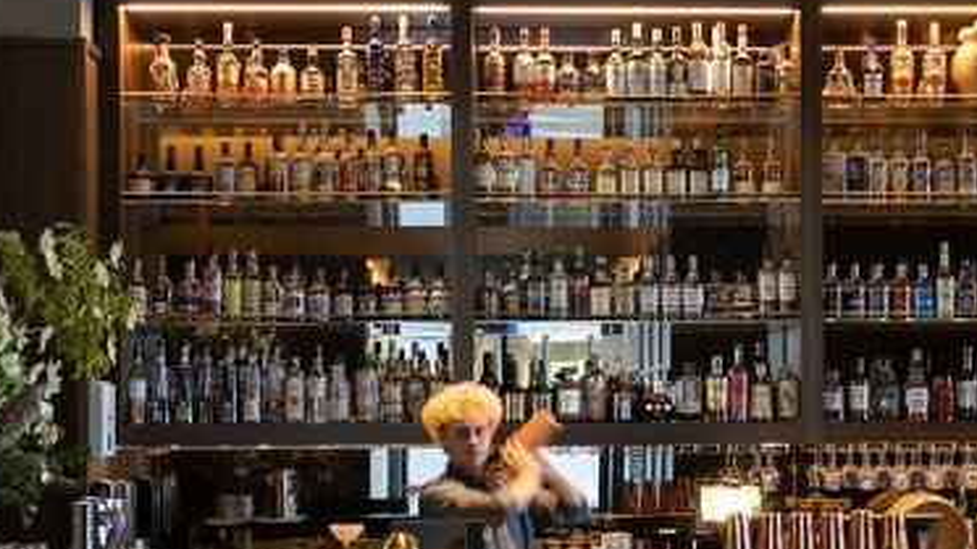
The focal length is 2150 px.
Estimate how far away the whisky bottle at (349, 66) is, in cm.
793.8
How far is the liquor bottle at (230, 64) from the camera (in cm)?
791.4
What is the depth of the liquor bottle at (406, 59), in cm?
793.4
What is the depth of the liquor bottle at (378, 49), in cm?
793.0
